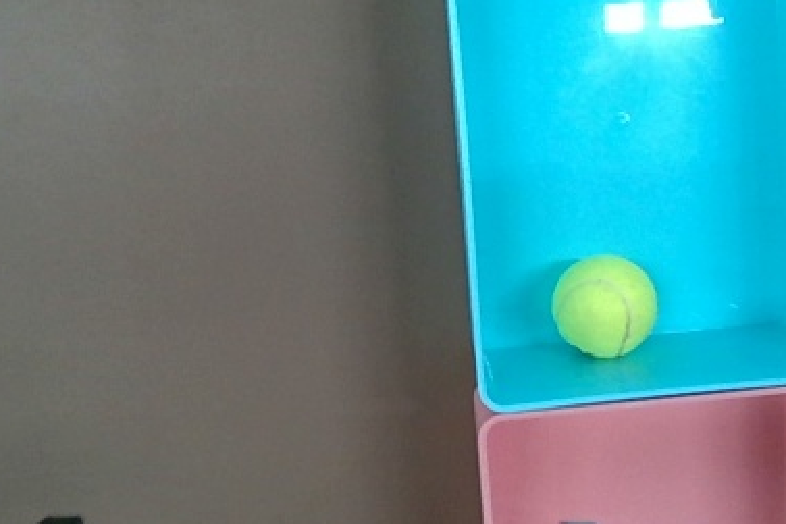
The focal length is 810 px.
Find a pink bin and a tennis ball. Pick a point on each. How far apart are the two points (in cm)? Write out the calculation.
Pink bin: pixel (739, 504), depth ≈ 58.2 cm
Tennis ball: pixel (606, 302), depth ≈ 50.0 cm
Difference across the image ≈ 19.5 cm
Depth difference = 58.2 - 50.0 = 8.2 cm
Total distance = sqrt(difference across the image^2 + depth difference^2) = sqrt(19.5^2 + 8.2^2) = 21.2 cm
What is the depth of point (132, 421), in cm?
56.5
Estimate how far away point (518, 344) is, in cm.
56.5
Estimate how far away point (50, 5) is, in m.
0.529
